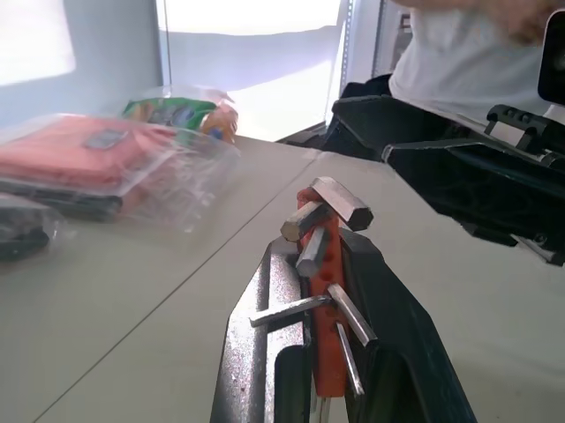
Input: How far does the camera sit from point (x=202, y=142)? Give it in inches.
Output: Around 20.8 inches.
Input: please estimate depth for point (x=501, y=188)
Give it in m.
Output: Point (x=501, y=188) sits about 0.116 meters away.
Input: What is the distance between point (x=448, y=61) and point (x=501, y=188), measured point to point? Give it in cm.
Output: About 67.0 centimeters, straight-line.
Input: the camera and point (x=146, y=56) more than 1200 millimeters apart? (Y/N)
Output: N
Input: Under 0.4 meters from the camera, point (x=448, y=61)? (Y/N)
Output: N
